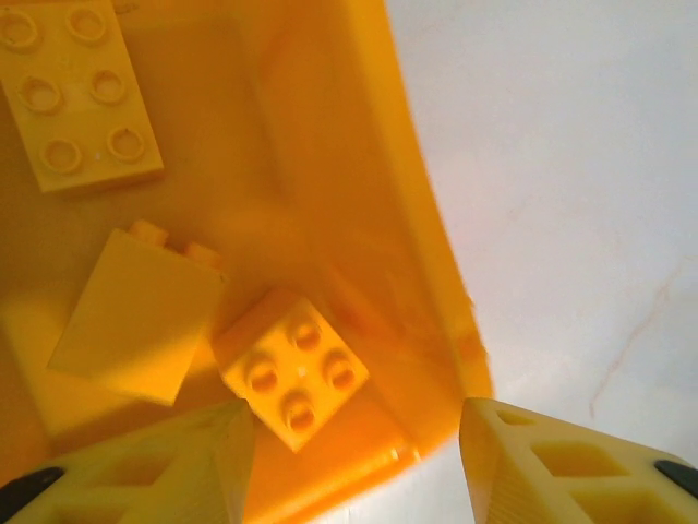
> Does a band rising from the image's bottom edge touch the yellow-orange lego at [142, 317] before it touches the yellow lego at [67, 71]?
Yes
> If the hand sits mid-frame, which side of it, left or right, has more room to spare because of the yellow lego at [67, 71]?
Right
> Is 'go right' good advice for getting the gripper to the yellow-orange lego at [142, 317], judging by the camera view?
No
